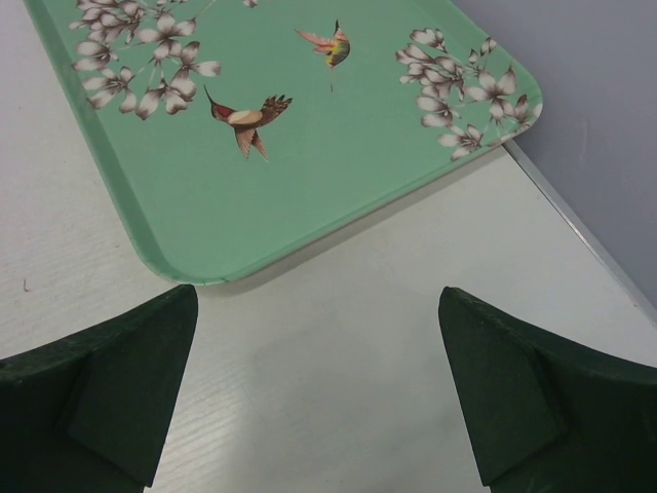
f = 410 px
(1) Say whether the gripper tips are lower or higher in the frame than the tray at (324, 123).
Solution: Lower
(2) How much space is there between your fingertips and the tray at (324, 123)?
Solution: Approx. 7.0 inches
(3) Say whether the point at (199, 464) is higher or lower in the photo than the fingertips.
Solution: Lower
